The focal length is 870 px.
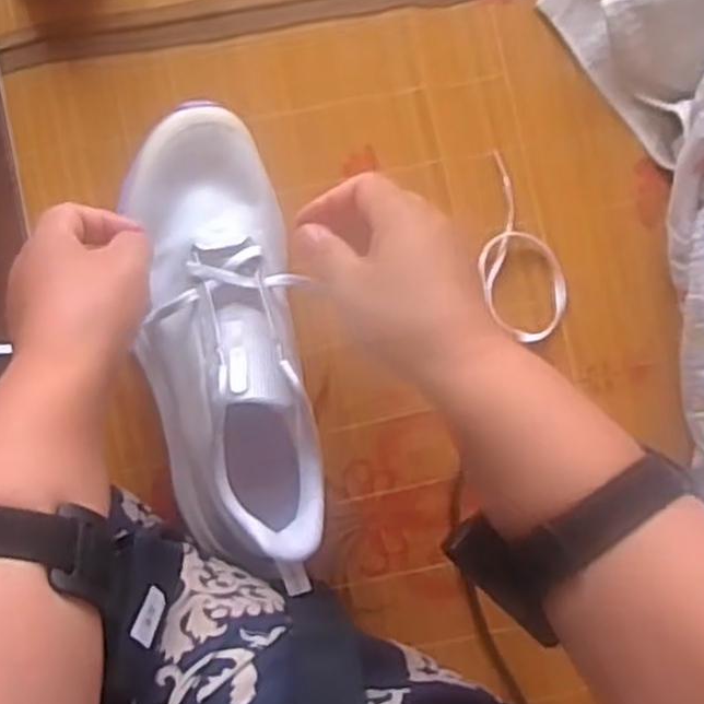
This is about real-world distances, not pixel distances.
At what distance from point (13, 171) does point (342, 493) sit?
0.298 metres

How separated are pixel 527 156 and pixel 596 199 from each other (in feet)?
0.197

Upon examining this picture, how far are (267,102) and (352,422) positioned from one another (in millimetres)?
215

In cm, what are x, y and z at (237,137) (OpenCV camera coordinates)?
(-6.9, -12.3, 51.7)

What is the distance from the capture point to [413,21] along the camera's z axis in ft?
2.066

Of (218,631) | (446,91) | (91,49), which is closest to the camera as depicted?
(218,631)

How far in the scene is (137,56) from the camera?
571mm

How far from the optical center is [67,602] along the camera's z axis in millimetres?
294

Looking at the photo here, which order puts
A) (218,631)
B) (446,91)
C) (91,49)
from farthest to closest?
(446,91), (91,49), (218,631)

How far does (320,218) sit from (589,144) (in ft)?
0.836

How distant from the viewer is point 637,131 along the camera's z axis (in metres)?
0.658

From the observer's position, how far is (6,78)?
1.806 ft

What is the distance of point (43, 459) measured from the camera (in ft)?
1.043

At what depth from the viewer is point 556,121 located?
2.140 feet

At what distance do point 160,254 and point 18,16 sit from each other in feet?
0.656

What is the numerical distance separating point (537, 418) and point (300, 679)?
6.01 inches

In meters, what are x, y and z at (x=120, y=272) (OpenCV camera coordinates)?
(-0.106, -0.036, 0.391)

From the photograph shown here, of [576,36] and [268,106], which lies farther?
[576,36]

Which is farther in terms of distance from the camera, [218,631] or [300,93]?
[300,93]

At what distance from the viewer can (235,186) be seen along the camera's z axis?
0.511 metres

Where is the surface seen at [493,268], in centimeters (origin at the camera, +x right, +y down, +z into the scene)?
(8.8, -5.2, 61.1)

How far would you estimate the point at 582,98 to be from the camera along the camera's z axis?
2.179 feet
